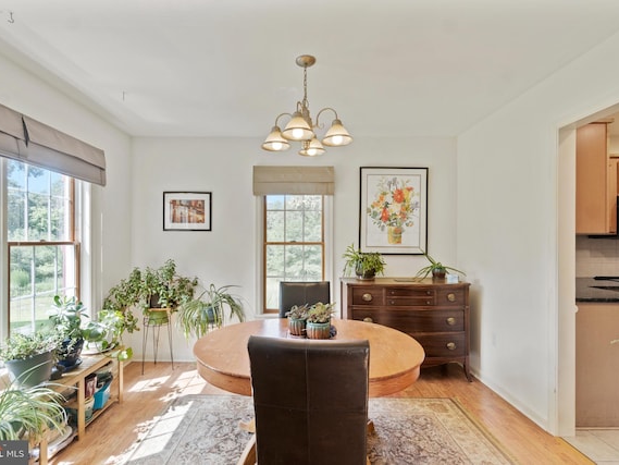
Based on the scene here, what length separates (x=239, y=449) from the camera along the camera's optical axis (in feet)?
6.77

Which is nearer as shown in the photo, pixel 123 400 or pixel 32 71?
pixel 32 71

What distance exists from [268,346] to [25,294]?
6.89 feet

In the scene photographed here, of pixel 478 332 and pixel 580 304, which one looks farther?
pixel 478 332

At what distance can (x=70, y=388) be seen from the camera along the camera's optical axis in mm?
2038

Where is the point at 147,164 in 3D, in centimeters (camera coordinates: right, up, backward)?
(-179, 75, -360)

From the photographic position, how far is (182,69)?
2165mm

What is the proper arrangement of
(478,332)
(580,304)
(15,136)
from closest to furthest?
(15,136)
(580,304)
(478,332)

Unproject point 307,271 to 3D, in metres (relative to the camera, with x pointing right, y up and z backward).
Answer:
(-0.03, -0.44, -3.71)

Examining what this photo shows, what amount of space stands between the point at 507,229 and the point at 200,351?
2.55 meters

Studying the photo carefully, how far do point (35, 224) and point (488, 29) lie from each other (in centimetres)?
316

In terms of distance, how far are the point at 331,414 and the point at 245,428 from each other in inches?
52.3

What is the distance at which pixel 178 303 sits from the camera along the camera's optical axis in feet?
11.0

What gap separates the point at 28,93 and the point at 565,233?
12.2ft

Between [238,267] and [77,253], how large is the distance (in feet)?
4.86

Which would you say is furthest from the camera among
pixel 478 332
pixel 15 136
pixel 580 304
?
pixel 478 332

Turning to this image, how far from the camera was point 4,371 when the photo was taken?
2020 mm

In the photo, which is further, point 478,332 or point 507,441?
point 478,332

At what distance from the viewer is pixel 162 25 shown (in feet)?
5.59

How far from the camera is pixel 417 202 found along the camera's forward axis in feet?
12.0

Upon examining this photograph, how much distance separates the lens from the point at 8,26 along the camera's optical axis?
5.61 ft

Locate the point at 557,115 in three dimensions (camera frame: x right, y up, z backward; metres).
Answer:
(1.66, 0.78, -2.25)

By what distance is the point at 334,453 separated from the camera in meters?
1.25
